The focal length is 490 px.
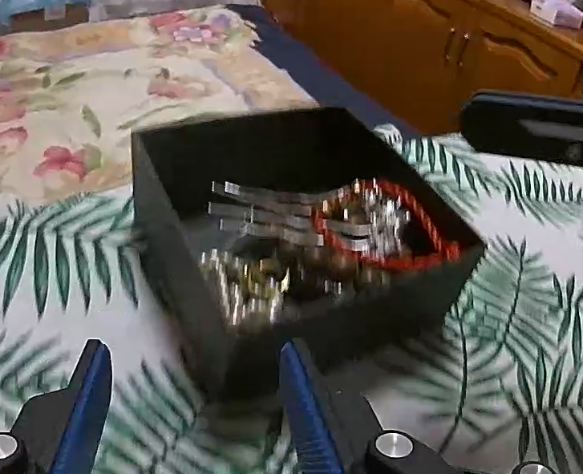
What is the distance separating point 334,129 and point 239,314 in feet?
0.429

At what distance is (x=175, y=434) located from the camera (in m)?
0.183

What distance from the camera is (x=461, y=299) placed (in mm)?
267

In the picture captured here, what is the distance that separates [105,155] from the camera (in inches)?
30.78

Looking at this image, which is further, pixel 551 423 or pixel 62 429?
pixel 551 423

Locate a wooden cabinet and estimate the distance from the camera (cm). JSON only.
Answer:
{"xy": [439, 29], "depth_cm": 139.4}

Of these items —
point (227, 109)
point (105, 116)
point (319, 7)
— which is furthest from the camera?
point (319, 7)

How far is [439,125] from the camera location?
1523 mm

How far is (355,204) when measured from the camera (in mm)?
252

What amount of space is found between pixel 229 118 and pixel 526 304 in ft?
0.670

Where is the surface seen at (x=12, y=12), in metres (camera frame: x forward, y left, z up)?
(1.465, 0.992, 0.840)

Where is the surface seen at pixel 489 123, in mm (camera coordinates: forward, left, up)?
(147, -65, 35)

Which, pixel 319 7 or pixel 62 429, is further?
pixel 319 7

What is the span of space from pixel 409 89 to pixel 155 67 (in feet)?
2.916

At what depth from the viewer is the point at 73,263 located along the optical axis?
235mm

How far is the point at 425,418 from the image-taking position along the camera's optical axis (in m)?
0.209

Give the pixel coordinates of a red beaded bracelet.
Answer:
(399, 197)

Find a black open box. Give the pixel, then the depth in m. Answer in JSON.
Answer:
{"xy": [247, 165], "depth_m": 0.271}

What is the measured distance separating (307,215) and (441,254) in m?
0.068

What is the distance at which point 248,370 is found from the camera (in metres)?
0.179

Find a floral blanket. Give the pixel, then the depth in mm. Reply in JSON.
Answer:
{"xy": [6, 109], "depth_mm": 857}
